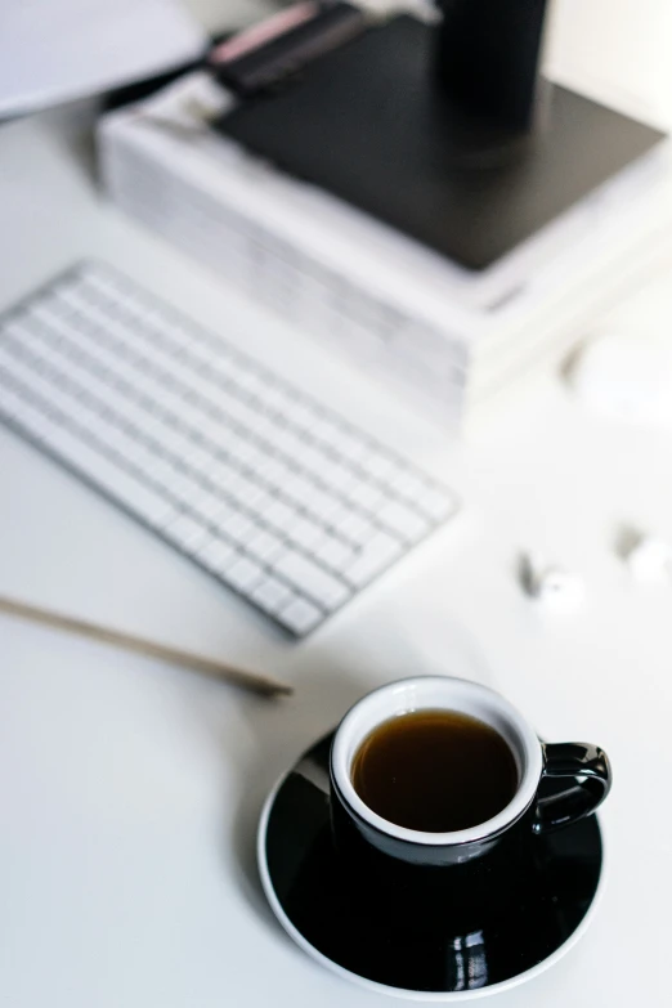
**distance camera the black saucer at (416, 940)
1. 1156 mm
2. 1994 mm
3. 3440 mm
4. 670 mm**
4.

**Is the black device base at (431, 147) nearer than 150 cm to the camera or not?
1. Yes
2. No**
1.

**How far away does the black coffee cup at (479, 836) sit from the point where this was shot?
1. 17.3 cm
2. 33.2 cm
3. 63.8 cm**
3.

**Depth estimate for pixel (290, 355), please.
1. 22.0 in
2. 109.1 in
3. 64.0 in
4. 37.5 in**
4.

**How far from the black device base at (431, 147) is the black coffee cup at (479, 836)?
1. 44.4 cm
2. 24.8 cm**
1.

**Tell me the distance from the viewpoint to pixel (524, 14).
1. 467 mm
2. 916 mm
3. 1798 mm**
2.

